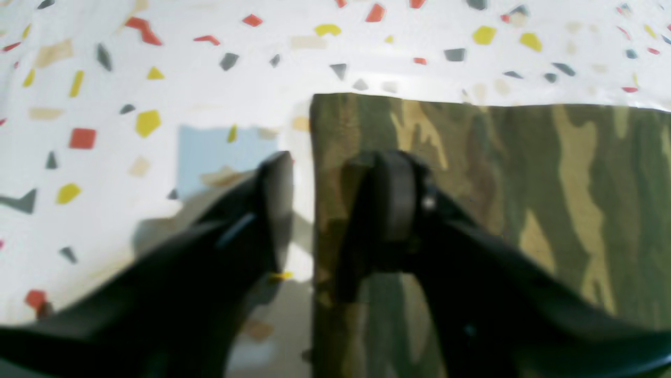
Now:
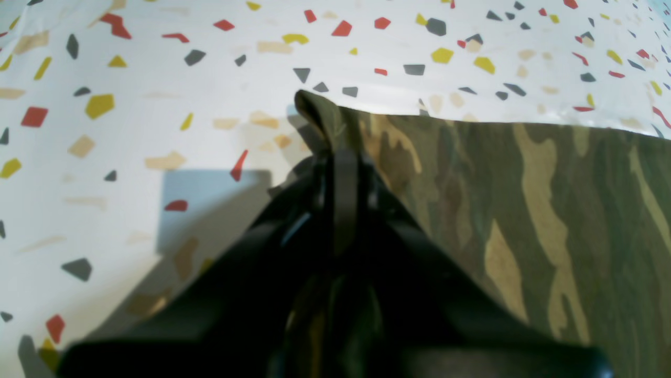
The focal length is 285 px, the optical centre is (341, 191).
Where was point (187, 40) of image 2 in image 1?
[219, 42]
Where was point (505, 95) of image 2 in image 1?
[554, 77]
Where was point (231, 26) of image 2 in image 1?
[260, 21]
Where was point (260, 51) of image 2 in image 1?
[294, 48]
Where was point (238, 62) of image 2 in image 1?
[272, 62]
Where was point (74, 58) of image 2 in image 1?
[109, 71]
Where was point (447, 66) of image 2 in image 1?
[490, 47]
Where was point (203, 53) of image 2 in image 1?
[237, 56]
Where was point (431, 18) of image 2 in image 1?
out of view
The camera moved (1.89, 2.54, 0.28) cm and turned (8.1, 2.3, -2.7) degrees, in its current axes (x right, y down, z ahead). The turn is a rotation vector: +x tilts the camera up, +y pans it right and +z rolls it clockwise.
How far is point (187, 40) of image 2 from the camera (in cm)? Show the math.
Match in image 1: (219, 42)
Lens distortion: small
With the camera's turn undone = (219, 42) rotated by (-8.1, -2.3, 2.7) degrees = (219, 83)
Parallax in y = 83 - 40 = 43 px
Pixels from centre = 83 - 191 = -108 px
Depth = (focal length × move down - pixels from centre × move ahead) / parallax = (285 × 2.54 - (-108) × 0.28) / 43 = (723.9 - (-30.24)) / 43 = 754.14 / 43 = 17.5 cm
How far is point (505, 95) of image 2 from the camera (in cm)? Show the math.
Match in image 1: (554, 77)
Lens distortion: small
With the camera's turn undone = (554, 77) rotated by (-8.1, -2.3, 2.7) degrees = (532, 133)
Parallax in y = 133 - 95 = 38 px
Pixels from centre = 133 - 191 = -58 px
Depth = (focal length × move down - pixels from centre × move ahead) / parallax = (285 × 2.54 - (-58) × 0.28) / 38 = (723.9 - (-16.24)) / 38 = 740.14 / 38 = 19.5 cm
